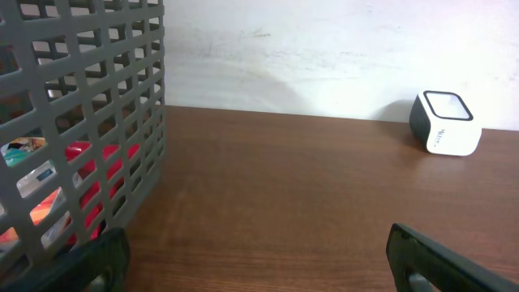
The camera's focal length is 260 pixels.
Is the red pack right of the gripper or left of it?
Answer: left
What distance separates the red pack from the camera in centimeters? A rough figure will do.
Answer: approximately 24 cm
